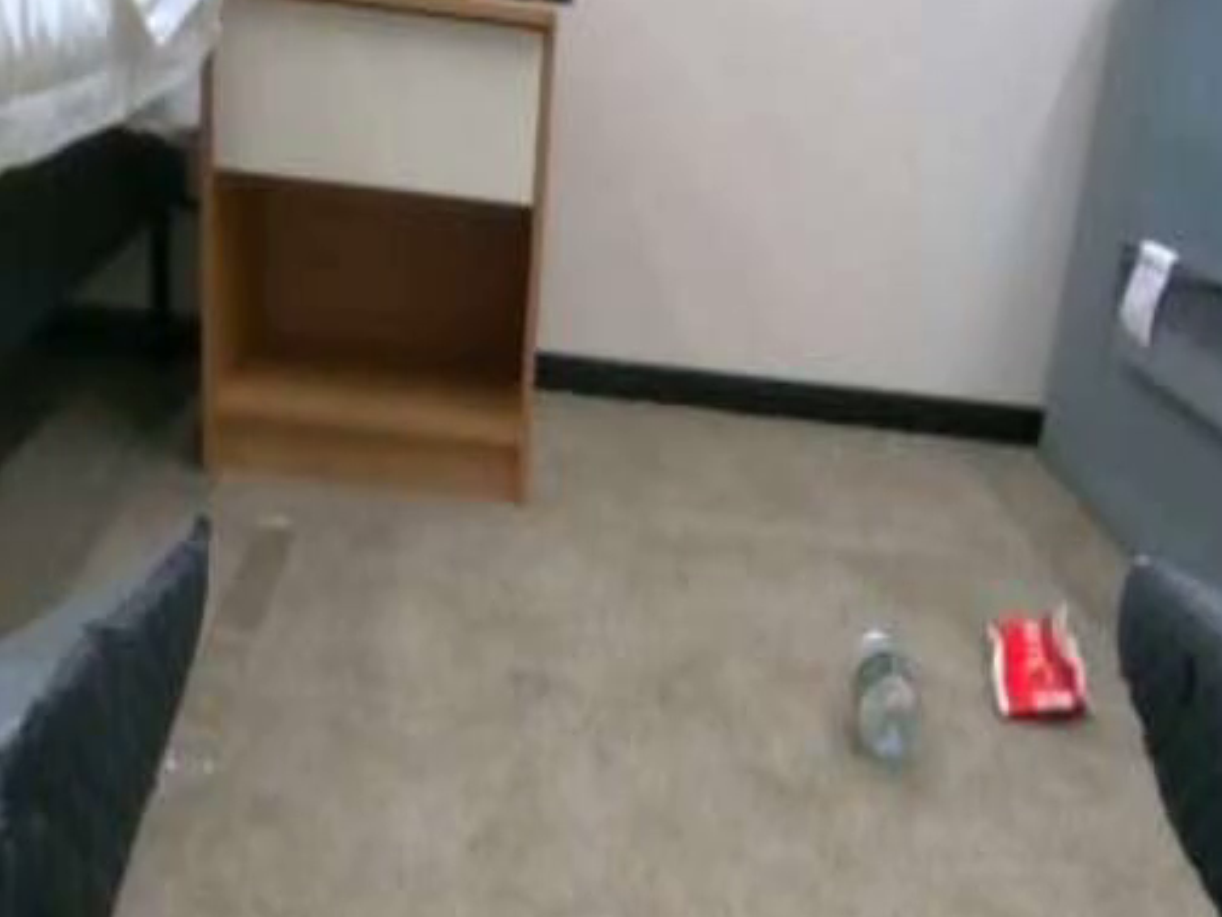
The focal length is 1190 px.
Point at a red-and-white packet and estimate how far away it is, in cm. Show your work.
Position in the image: (1036, 656)
Endpoints: (991, 676), (1080, 660)
Size in pixels = sqrt((1080 - 991)^2 + (676 - 660)^2) = 90 px
Actual size ≈ 8.7 cm
Distance = focal length * actual size / size in pixels = 1190 * 8.7 / 90 = 115.0 cm
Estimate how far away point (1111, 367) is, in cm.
163.2
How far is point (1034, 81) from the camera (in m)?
1.738
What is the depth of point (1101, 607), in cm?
142.9
